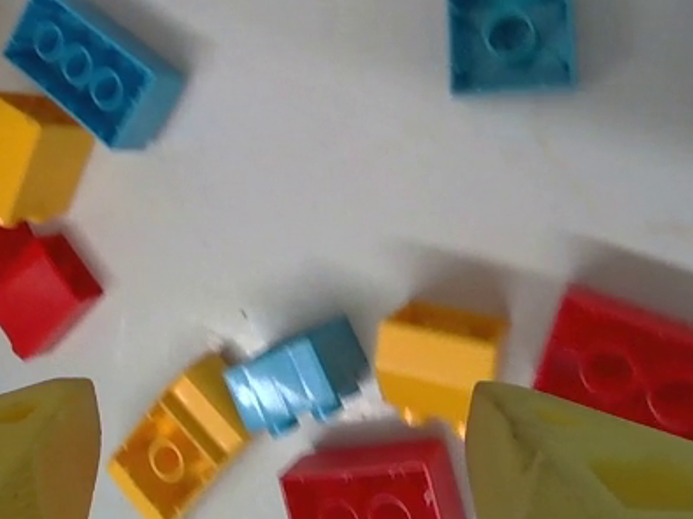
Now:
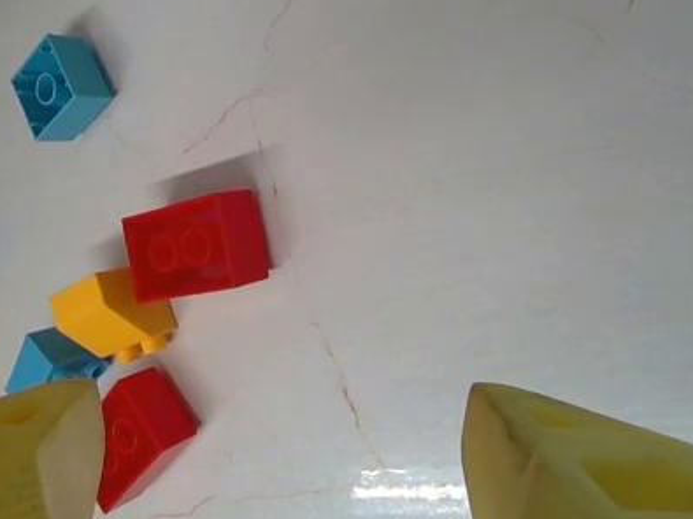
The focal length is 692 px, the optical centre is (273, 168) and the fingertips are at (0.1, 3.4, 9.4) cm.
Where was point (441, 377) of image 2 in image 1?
out of view
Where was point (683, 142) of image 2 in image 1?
out of view
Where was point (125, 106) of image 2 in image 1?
[579, 105]
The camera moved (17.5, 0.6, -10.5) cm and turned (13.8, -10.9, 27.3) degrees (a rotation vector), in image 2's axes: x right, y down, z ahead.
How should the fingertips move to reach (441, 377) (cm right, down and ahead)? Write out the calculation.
Match in image 1: out of view, so can't triangulate
Depth ≈ 20.8 cm
Right of the camera = (x - centre x) · depth / focal length = (441 - 273) · 20.8 / 692 = 5.0 cm
Down from the camera = (y - centre y) · depth / focal length = (377 - 168) · 20.8 / 692 = 6.3 cm
Offset = (right, down, depth) - fingertips = (5.0, 6.3, 20.8) - (0.1, 3.4, 9.4) = (4.9, 2.9, 11.4) cm
If I closed now, would that point be between the fingertips? no
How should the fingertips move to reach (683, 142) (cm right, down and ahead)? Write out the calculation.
Match in image 1: out of view, so can't triangulate
Depth ≈ 16.8 cm
Right of the camera = (x - centre x) · depth / focal length = (683 - 273) · 16.8 / 692 = 10.0 cm
Down from the camera = (y - centre y) · depth / focal length = (142 - 168) · 16.8 / 692 = -0.6 cm
Offset = (right, down, depth) - fingertips = (10.0, -0.6, 16.8) - (0.1, 3.4, 9.4) = (9.9, -4.0, 7.4) cm
If I closed now, would that point be between the fingertips? no
